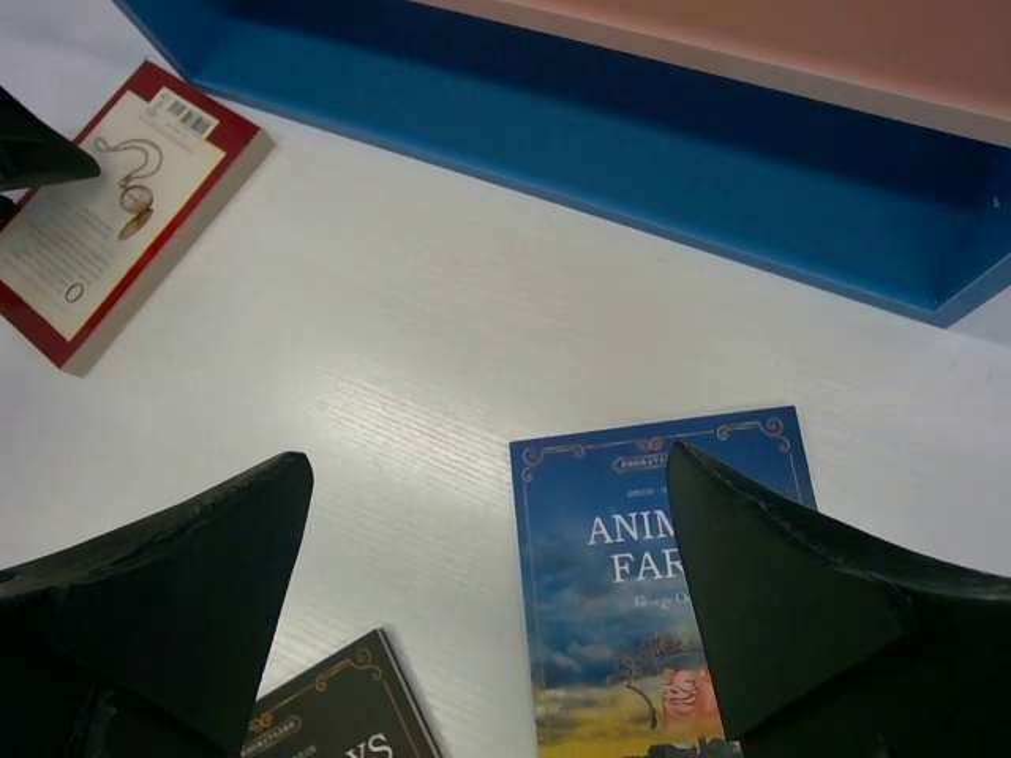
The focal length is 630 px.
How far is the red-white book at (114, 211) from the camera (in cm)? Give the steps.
True size ≈ 19.5 cm
Edges: (17, 329), (209, 98)
Apparent size = √((209 - 17)² + (329 - 98)²) = 300 px
Depth = focal length · true size / apparent size = 630 · 19.5 / 300 = 41.0 cm
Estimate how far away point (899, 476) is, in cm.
29.8
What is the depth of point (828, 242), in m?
0.326
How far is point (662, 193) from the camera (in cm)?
34.9
